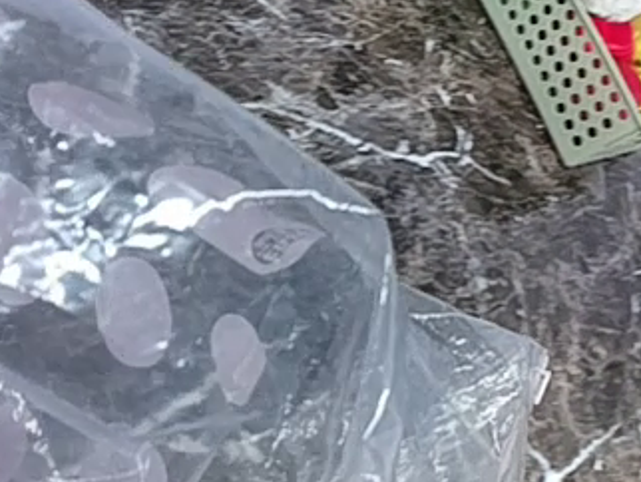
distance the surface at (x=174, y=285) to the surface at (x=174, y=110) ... 8.8 centimeters
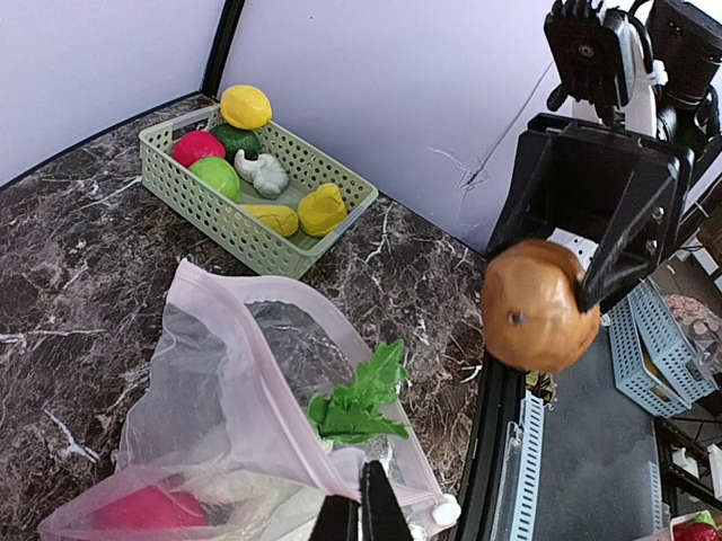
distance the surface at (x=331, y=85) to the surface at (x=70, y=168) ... 50.3 centimeters
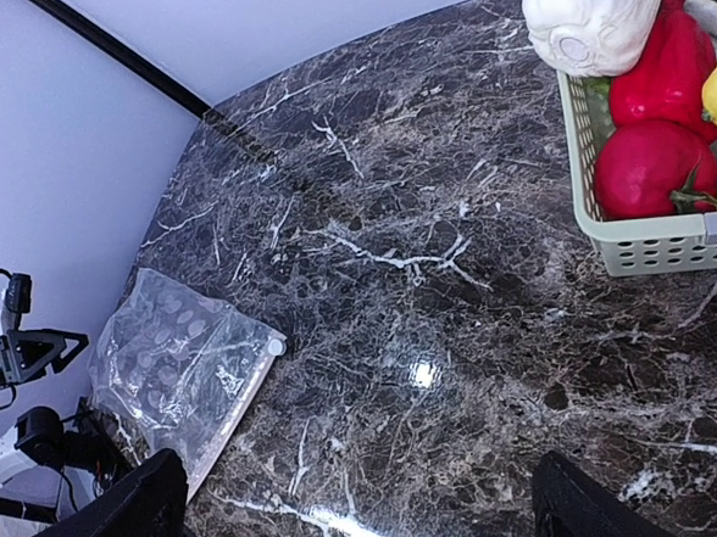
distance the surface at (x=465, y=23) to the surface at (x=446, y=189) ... 24.9 centimeters
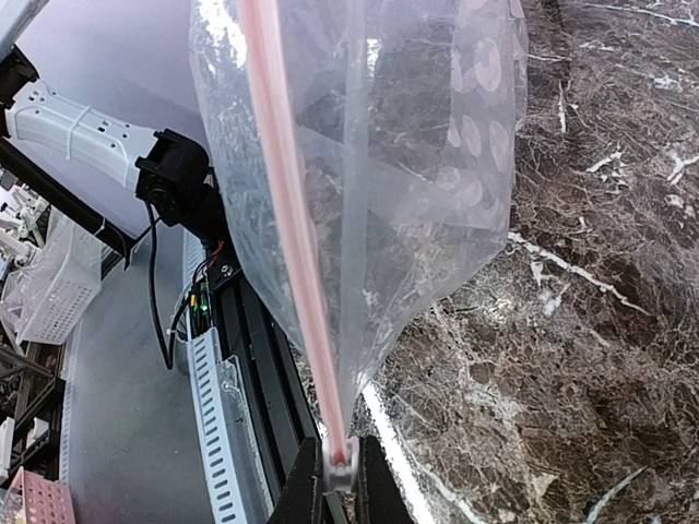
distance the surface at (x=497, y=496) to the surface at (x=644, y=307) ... 15.2 centimeters
